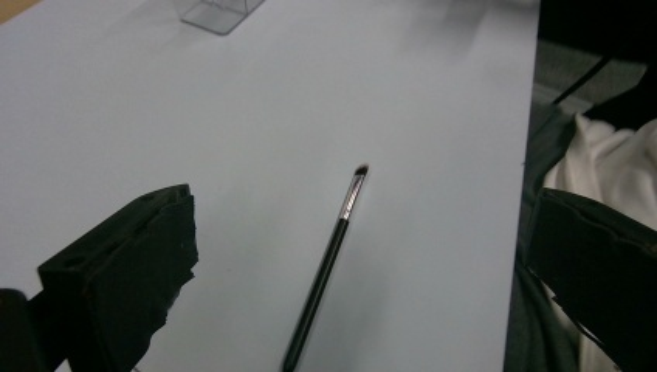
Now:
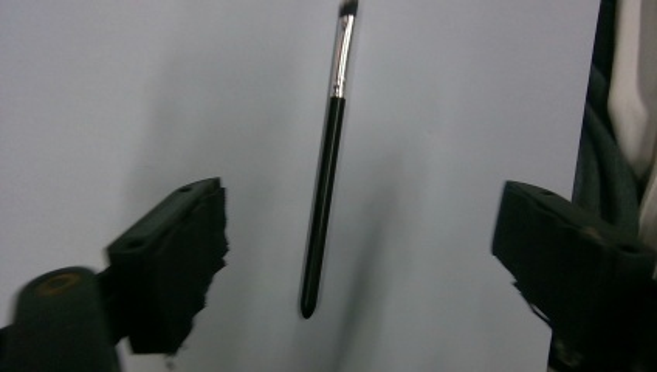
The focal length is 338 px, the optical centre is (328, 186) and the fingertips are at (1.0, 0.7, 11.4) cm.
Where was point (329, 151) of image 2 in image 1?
[331, 253]
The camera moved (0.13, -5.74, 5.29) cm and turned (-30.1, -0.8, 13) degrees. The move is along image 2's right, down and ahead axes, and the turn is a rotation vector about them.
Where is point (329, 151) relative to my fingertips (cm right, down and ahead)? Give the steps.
Same point in image 1: (331, 253)
Lens distortion: small
With the camera's turn undone = (331, 253) rotated by (30.1, 0.8, -13) degrees = (331, 69)
Disparity in y = 69 − 151 = -82 px
Pixels from centre = 69 − 186 = -117 px
Depth = (focal length × move down − pixels from centre × move ahead) ÷ disparity = (338 × (-5.74) − (-117) × 5.29) ÷ (-82) = (-1940.12 − (-618.93)) ÷ (-82) = -1321.19 ÷ (-82) = 16.1 cm
Right of the camera = (x − centre x) × depth ÷ focal length = (329 − 328) × 16.1 ÷ 338 = 0.0 cm
Down from the camera = (y − centre y) × depth ÷ focal length = (151 − 186) × 16.1 ÷ 338 = -1.7 cm
From the fingertips = (right, down, depth) − fingertips = (0.0, -1.7, 16.1) − (1.0, 0.7, 11.4) = (-1.0, -2.4, 4.7) cm
Between the fingers? no
